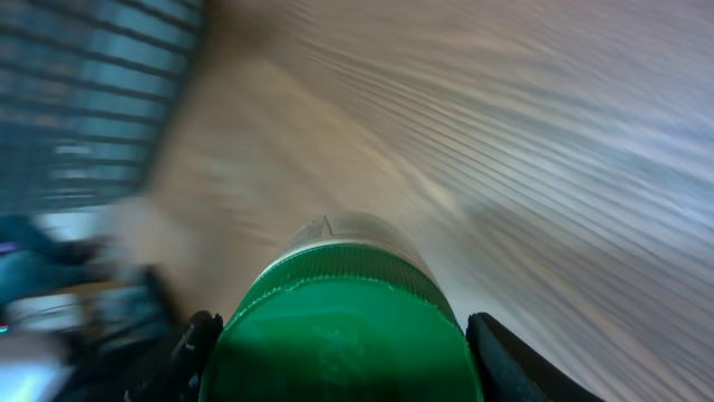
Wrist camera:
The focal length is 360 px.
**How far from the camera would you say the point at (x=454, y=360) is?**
78 mm

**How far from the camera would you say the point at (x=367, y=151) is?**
342 mm

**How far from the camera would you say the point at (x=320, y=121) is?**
376 mm

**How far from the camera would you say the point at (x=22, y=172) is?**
428 mm

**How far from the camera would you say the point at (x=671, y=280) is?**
214 mm

